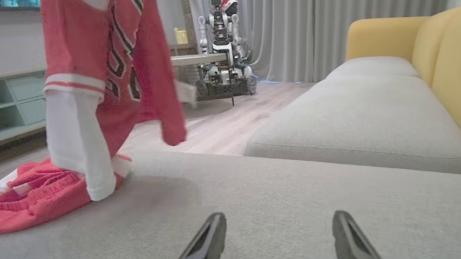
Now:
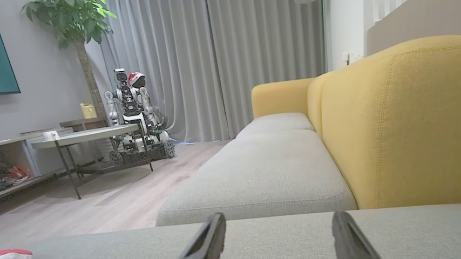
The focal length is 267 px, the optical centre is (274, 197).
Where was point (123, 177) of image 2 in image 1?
[206, 108]
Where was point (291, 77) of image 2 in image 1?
[399, 14]
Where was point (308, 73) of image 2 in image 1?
[421, 10]
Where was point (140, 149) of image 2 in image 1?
[224, 82]
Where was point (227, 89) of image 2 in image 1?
[321, 24]
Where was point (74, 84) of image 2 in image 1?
[170, 7]
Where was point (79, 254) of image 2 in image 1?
[175, 170]
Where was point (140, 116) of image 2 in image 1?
[229, 46]
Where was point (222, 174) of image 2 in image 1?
[317, 112]
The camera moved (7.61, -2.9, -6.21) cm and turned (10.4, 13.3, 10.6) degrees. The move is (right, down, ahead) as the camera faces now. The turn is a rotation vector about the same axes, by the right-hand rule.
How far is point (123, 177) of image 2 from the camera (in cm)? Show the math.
Same point in image 1: (206, 108)
Lens distortion: small
With the camera's turn undone = (206, 108) rotated by (-10.4, -13.3, -10.6) degrees = (127, 174)
Shift in x = 127 - 123 = 4 px, too small to triangulate
Depth by eye ~ 248.6 cm
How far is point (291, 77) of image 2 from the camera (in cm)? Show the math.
Same point in image 1: (399, 14)
Lens distortion: small
With the camera's turn undone = (399, 14) rotated by (-10.4, -13.3, -10.6) degrees = (296, 75)
Shift in x = 296 - 291 = 5 px, too small to triangulate
Depth by eye ~ 357.6 cm
